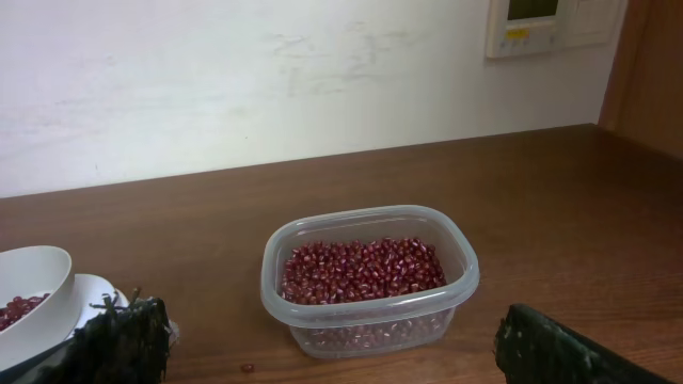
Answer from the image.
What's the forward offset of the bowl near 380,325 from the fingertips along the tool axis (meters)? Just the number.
0.114
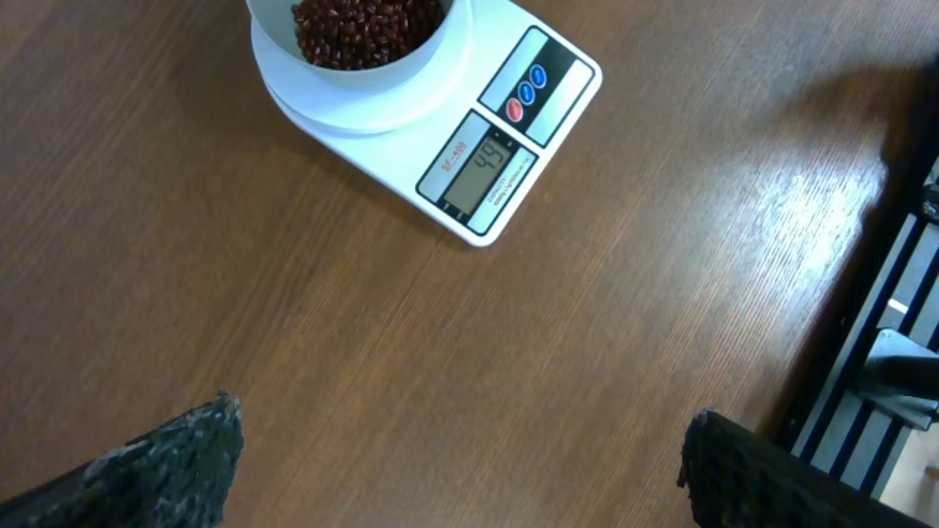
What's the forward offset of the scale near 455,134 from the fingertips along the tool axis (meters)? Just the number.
0.250
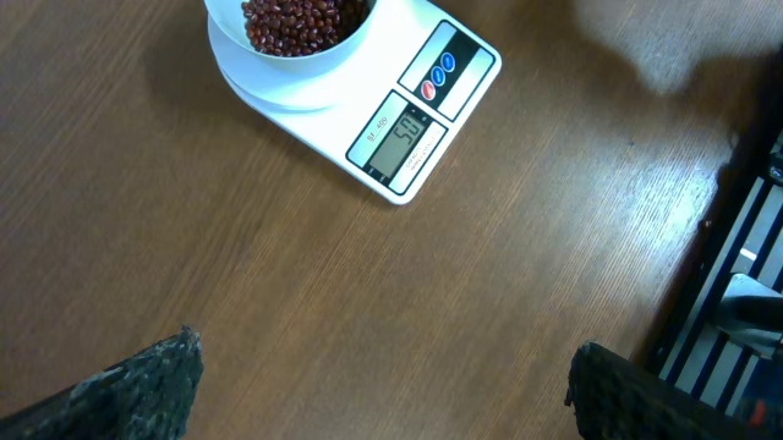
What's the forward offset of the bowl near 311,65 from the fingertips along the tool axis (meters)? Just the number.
0.217
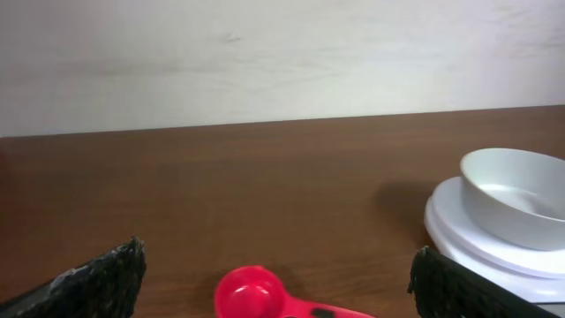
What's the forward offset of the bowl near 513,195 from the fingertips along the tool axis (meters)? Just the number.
0.195
